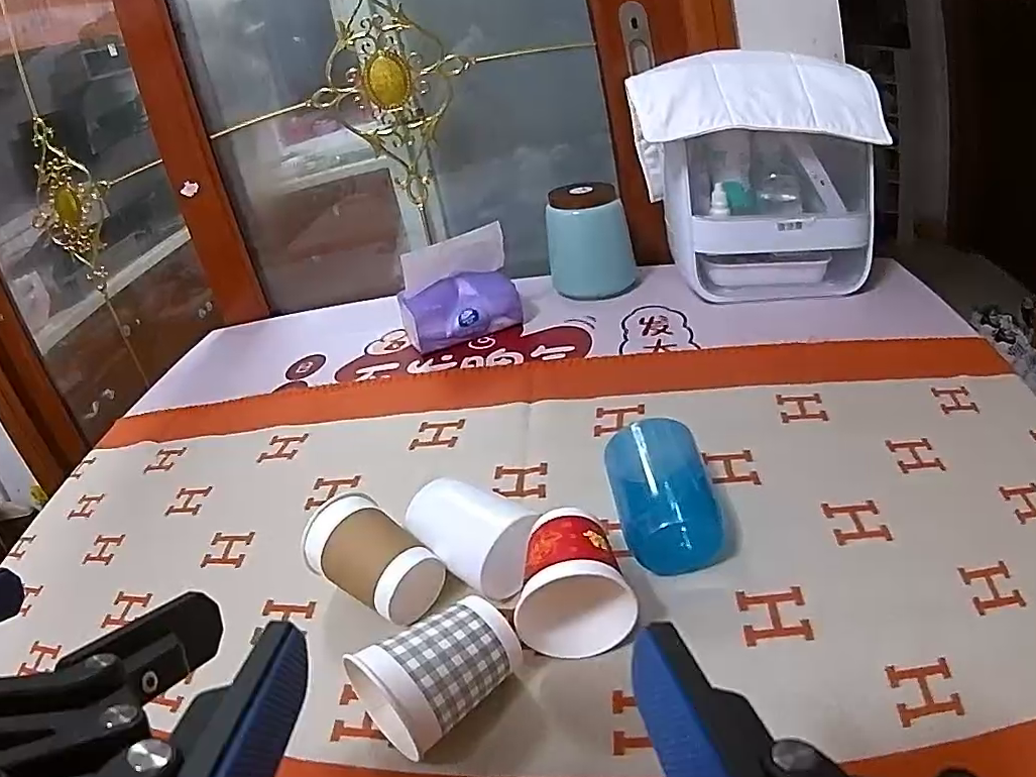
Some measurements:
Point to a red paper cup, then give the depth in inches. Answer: (574,593), 13.8 inches
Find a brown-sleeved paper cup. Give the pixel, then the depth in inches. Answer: (372,558), 15.6 inches
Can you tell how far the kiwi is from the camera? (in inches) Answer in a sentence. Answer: The camera can't see the kiwi from here.
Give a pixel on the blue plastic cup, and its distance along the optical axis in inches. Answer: (665,497), 15.1 inches
